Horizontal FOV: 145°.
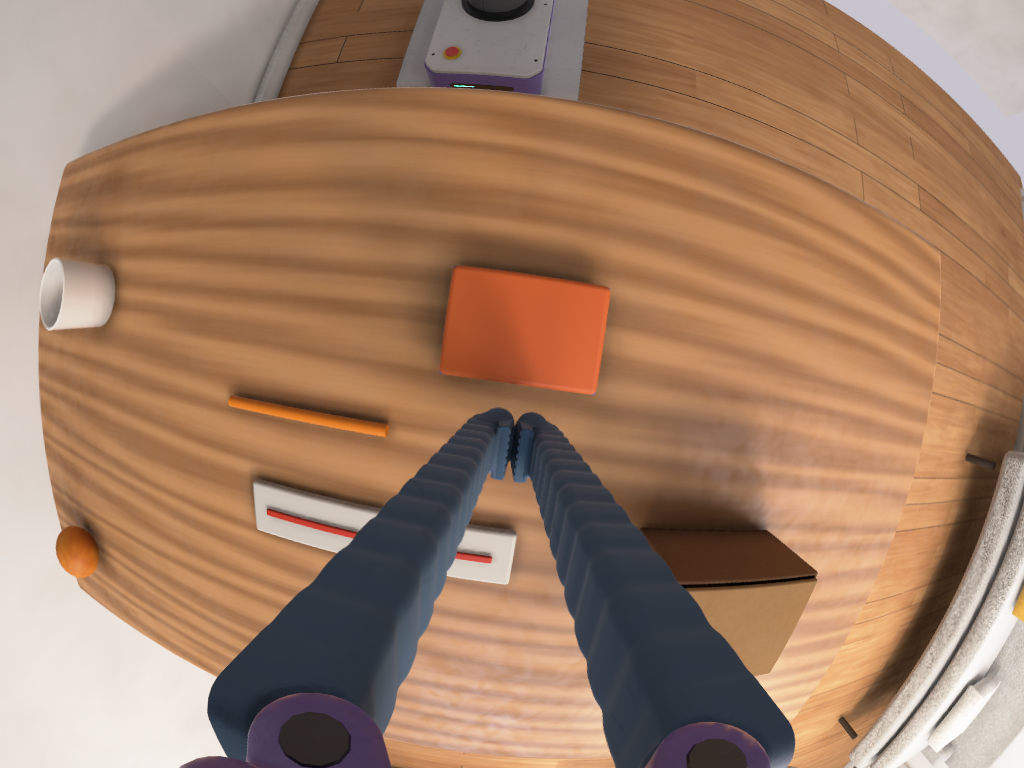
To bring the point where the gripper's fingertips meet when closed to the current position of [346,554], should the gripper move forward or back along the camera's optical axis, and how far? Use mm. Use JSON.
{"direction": "back", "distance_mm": 214}

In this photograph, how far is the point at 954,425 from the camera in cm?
110.3

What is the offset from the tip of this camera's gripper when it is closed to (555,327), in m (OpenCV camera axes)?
(0.034, -0.089, 0.018)

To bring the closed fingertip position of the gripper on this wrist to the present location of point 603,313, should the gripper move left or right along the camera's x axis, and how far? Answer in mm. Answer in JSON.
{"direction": "right", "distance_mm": 73}

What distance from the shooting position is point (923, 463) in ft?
3.687

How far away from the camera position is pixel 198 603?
0.393 metres

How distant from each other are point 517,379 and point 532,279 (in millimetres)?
81

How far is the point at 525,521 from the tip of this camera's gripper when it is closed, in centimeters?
11.0

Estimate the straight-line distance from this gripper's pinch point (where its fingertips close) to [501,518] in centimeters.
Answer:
10.7

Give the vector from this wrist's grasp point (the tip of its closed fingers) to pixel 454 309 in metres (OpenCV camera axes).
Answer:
(-0.046, -0.104, 0.017)

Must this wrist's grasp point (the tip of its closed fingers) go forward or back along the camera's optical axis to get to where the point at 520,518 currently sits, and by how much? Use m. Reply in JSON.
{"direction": "forward", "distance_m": 0.067}

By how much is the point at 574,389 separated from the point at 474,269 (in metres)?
0.126

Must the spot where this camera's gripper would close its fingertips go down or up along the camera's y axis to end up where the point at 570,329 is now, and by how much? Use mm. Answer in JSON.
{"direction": "up", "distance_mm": 88}

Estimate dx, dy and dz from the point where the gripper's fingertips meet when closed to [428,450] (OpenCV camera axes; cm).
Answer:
(-7.6, 1.6, 6.0)

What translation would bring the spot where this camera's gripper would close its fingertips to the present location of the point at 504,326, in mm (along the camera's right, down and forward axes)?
(-6, -90, 18)

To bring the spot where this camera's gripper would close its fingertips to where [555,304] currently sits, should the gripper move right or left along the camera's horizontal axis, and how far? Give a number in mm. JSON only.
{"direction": "right", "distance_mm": 34}

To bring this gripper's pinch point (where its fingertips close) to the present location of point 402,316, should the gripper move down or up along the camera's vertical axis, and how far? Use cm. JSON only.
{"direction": "up", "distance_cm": 10.4}

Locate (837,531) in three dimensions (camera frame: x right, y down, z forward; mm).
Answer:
(411, 186, 370)

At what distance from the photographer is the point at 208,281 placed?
0.342 m

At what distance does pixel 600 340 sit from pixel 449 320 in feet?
0.401
